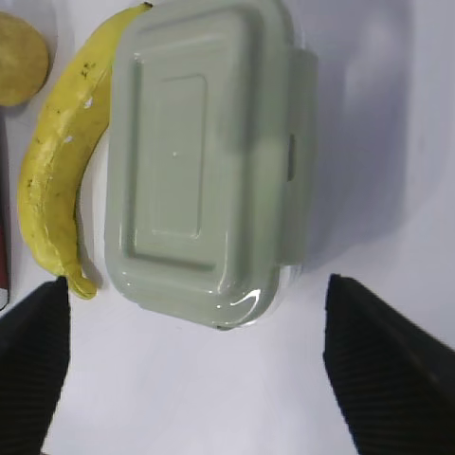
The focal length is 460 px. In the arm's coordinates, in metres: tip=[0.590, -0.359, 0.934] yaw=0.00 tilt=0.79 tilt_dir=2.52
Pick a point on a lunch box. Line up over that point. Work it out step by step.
Lunch box: at (202, 161)
Going straight down, the gripper lands at: (354, 265)
Error right in the picture ≈ -0.043 m
Error up in the picture ≈ 0.046 m
Picture right, in the arm's axes = (cos(yaw), sin(yaw)) = (cos(0.00), sin(0.00)) = (1.000, 0.000)
Picture up, in the arm's axes = (-sin(yaw), cos(yaw)) = (0.000, 1.000)
Move = error right × picture right + error up × picture up = -0.043 × (1.000, 0.000) + 0.046 × (0.000, 1.000) = (-0.043, 0.046) m
New position = tip + move = (0.590, -0.359) + (-0.043, 0.046) = (0.547, -0.313) m
Distance to move = √((-0.043)² + 0.046²) = 0.063 m
Lined up before the move (within 0.02 m)? 0.063 ≥ 0.02, so no
